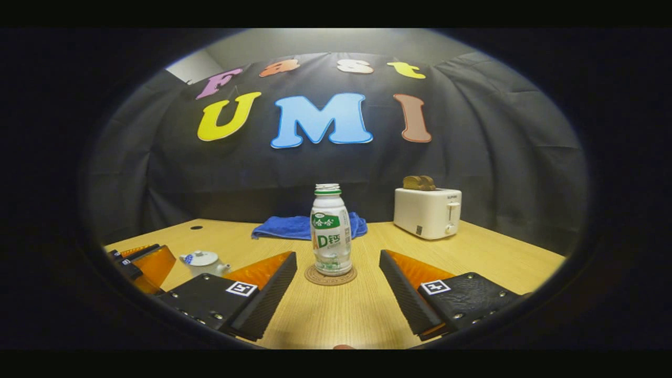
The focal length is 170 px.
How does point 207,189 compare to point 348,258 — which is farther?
point 207,189

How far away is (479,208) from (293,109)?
105.7 centimetres

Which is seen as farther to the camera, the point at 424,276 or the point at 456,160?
the point at 456,160

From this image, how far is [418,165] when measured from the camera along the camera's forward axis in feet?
2.130

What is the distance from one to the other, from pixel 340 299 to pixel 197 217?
0.777 metres

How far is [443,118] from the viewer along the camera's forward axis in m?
0.619

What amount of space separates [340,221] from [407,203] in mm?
347

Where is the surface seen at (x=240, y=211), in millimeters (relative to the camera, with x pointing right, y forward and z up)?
(-410, 616, -89)

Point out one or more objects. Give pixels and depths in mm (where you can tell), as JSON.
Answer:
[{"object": "white toaster", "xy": [427, 213], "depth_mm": 412}, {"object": "green label", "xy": [325, 222], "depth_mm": 250}, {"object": "small white teapot", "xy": [202, 262]}, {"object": "wooden table", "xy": [472, 252], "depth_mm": 287}, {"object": "folded blue towel", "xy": [300, 227], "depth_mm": 521}, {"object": "round coaster", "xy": [327, 280], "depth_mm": 249}]

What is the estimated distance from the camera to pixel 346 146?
61.0cm

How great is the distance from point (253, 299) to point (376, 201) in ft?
2.063

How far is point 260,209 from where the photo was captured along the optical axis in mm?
623

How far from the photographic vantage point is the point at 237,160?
57.4 centimetres

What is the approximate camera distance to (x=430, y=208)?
401mm

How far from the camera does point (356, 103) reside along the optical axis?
1.933ft

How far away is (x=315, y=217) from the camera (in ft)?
0.837

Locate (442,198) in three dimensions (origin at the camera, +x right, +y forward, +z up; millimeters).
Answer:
(277, 380, -16)

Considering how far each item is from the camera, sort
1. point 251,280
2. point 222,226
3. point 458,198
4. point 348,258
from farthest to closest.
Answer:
1. point 222,226
2. point 458,198
3. point 348,258
4. point 251,280
